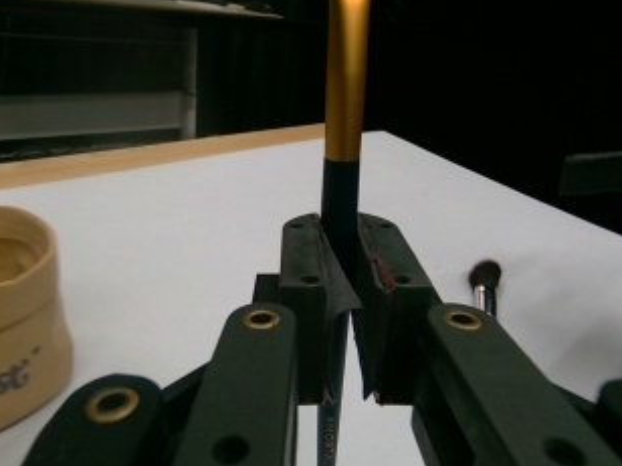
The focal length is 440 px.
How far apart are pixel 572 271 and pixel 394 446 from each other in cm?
27.1

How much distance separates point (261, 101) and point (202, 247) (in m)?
2.246

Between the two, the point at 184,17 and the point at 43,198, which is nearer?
the point at 43,198

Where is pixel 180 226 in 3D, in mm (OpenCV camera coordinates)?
(-104, -5, 346)

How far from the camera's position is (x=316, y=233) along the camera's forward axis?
85 millimetres

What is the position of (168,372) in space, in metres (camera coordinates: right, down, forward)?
(-0.075, 0.073, 0.226)

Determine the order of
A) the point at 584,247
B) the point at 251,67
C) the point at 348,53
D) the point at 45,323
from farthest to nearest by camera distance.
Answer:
the point at 251,67, the point at 584,247, the point at 45,323, the point at 348,53

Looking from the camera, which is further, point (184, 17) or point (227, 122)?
point (227, 122)

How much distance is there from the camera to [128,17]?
3.370 ft

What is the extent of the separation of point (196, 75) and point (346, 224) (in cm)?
182.7

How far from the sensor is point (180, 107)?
177.8 centimetres

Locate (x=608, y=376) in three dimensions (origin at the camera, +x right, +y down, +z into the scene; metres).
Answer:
(0.190, 0.091, 0.286)

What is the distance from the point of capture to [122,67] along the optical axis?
5.122ft

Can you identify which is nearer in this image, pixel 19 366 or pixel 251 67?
pixel 19 366

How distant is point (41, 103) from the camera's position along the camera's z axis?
1.436 m

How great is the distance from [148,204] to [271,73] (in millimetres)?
2199

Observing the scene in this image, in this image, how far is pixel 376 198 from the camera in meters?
0.453

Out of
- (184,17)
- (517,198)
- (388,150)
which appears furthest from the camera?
(184,17)

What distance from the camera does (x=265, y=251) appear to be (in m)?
0.338

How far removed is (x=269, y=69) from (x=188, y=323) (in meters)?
2.319

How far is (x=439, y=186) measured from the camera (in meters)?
0.510

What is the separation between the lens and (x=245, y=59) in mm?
2262

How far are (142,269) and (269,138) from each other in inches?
14.34
